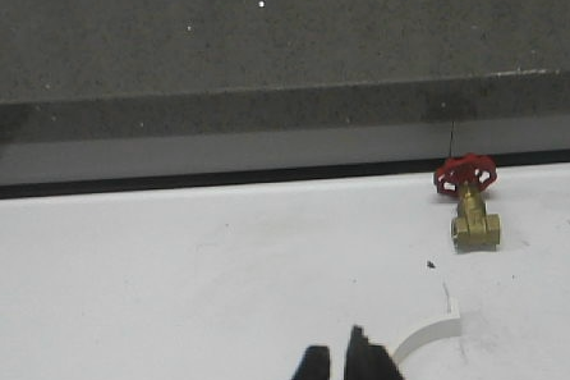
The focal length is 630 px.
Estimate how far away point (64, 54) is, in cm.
54.9
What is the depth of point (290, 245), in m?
0.502
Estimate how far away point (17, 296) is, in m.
0.478
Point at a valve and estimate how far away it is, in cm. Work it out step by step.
Location: (459, 178)
Edges: (463, 157), (472, 247)
Size in pixels = sqrt((472 - 463)**2 + (247 - 157)**2) = 90 px
True size ~ 7.2 cm
Depth = focal length * true size / size in pixels = 630 * 7.2 / 90 = 50.4 cm
